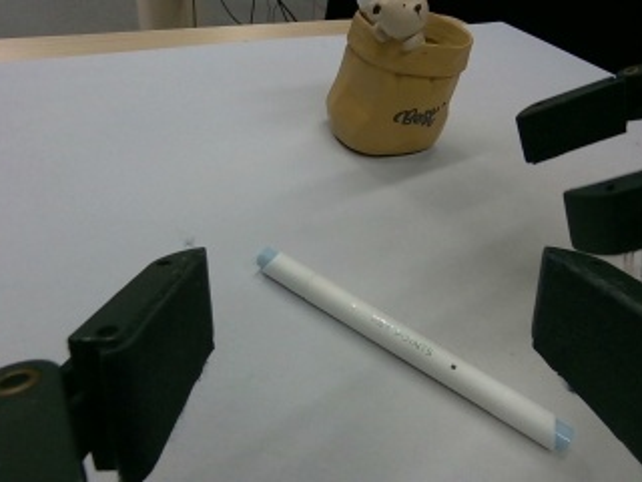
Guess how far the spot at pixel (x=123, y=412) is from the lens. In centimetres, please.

6.5 cm

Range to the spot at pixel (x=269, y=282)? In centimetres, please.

20.5 cm

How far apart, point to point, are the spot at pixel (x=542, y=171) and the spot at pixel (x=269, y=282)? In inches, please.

9.1 in

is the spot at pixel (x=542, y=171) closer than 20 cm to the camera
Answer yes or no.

no

